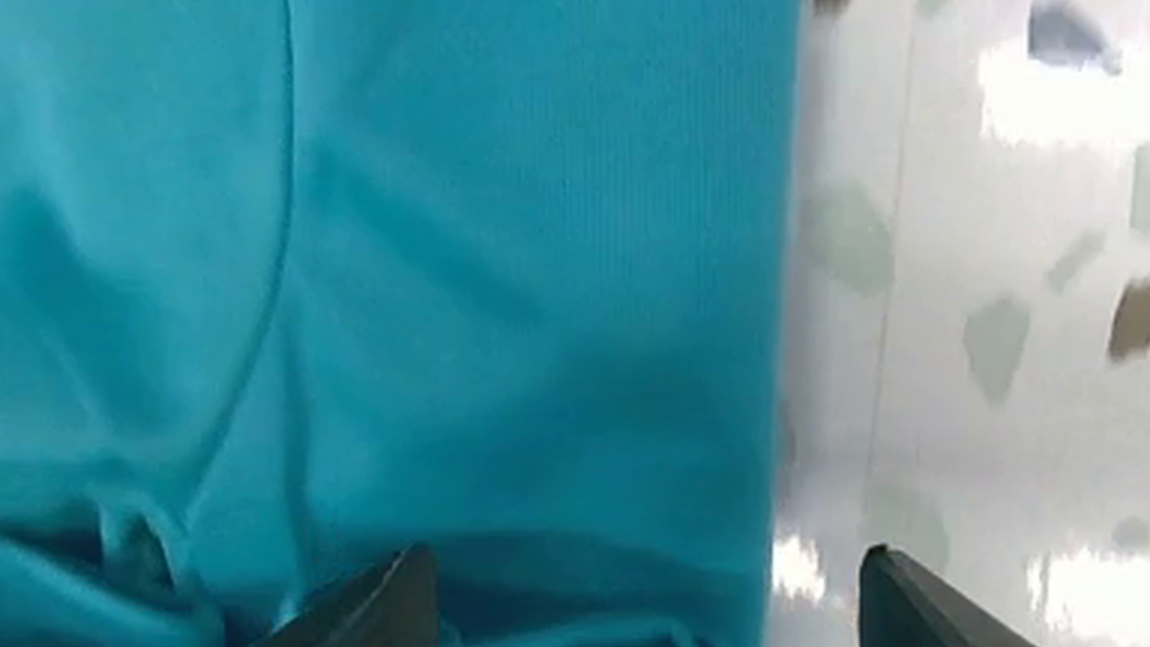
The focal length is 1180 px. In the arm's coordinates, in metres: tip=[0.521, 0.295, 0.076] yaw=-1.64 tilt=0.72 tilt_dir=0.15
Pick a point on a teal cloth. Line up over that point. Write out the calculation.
Teal cloth: at (235, 121)
Spot straight below the gripper: (697, 502)
Gap right in the image: about -0.071 m
Gap up in the image: about 0.060 m
Image right, in the arm's axes = (cos(yaw), sin(yaw)) = (cos(-1.64), sin(-1.64)) = (-0.069, -0.998)
Image up, in the arm's axes = (-sin(yaw), cos(yaw)) = (0.998, -0.069)
Move = gap right * image right + gap up * image up = -0.071 * (-0.069, -0.998) + 0.060 * (0.998, -0.069) = (0.065, 0.067) m
Goal = tip + move = (0.521, 0.295) + (0.065, 0.067) = (0.586, 0.362) m
Length of the move = sqrt(0.065^2 + 0.067^2) = 0.093 m
Already lined up (within 0.02 m)? 0.093 >= 0.02, so no
